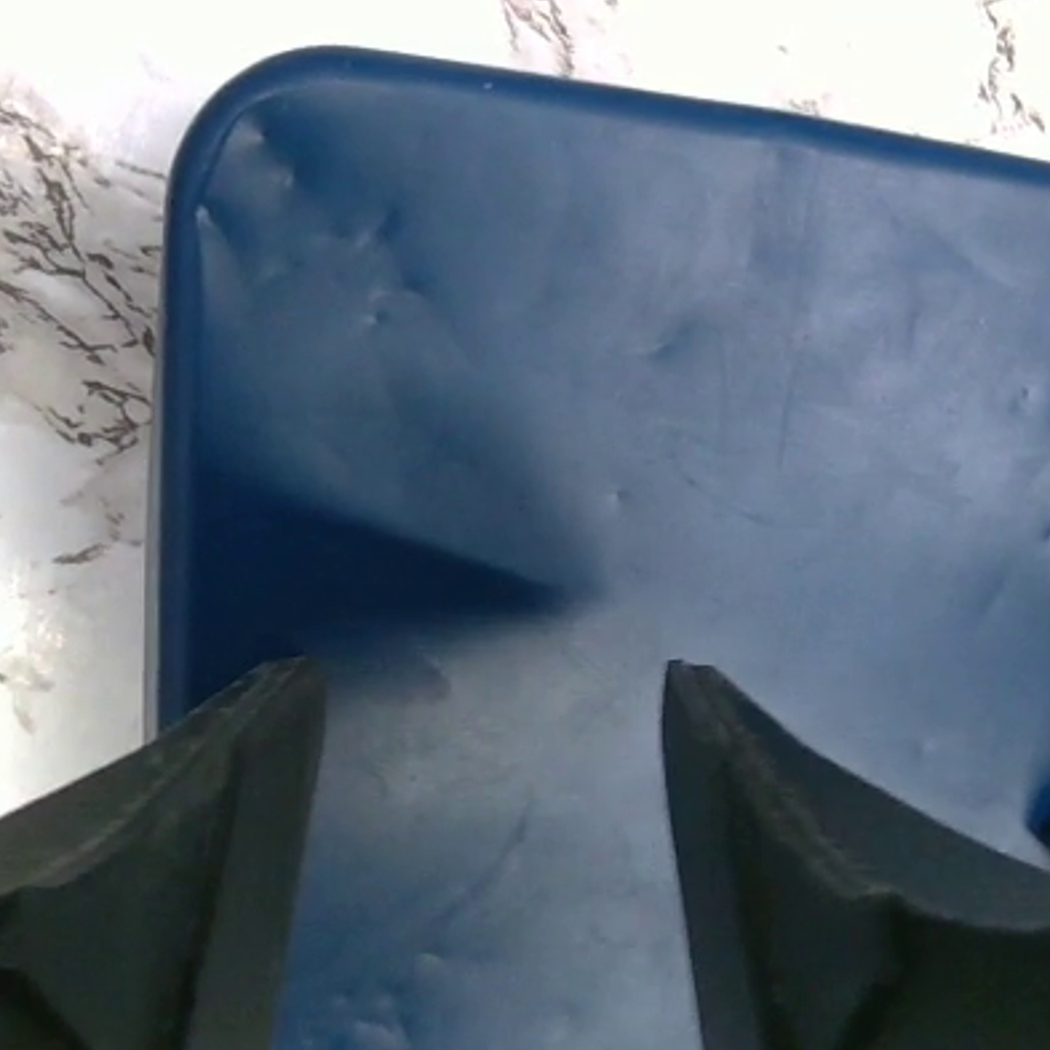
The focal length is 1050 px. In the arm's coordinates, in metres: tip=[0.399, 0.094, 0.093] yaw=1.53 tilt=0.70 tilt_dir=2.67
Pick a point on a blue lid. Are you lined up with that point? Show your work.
Blue lid: pixel (565, 388)
Going straight down, the gripper lands at: (463, 659)
Offset right in the image ≈ 0.014 m
Offset up in the image ≈ 0.041 m
Image right, in the arm's axes = (cos(yaw), sin(yaw)) = (cos(1.53), sin(1.53)) = (0.041, 0.999)
Image up, in the arm's axes = (-sin(yaw), cos(yaw)) = (-0.999, 0.041)
Move = offset right · image right + offset up · image up = 0.014 · (0.041, 0.999) + 0.041 · (-0.999, 0.041) = (-0.040, 0.016) m
Goal = tip + move = (0.399, 0.094) + (-0.040, 0.016) = (0.359, 0.110) m
Distance to move = √((-0.040)² + 0.016²) = 0.043 m
Lined up (within 0.02 m)? 0.043 ≥ 0.02, so no
